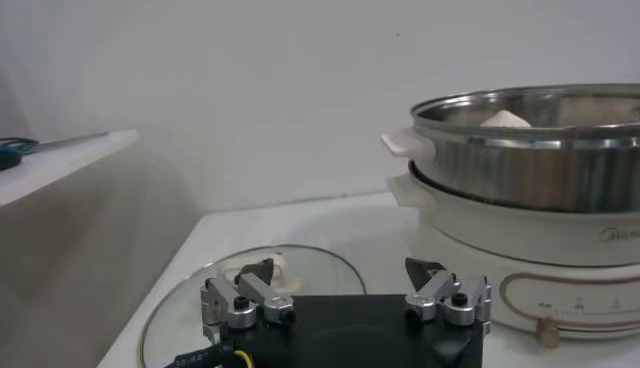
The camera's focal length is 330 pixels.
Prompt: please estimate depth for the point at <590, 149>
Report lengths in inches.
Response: approximately 9.9 in

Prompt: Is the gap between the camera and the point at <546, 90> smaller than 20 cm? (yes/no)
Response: no

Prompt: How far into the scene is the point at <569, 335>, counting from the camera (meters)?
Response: approximately 0.312 m

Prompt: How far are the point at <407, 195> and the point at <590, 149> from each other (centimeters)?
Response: approximately 17.6 cm

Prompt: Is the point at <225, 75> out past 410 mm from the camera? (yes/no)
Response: yes

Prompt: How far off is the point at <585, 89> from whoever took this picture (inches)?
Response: approximately 17.7 in

